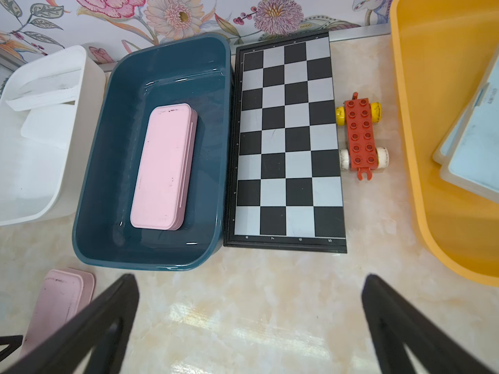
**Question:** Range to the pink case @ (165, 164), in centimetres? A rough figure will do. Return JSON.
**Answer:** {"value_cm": 38}

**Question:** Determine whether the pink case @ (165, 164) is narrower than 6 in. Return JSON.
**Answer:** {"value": true}

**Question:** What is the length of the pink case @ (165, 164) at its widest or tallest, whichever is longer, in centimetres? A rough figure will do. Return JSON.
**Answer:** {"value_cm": 20}

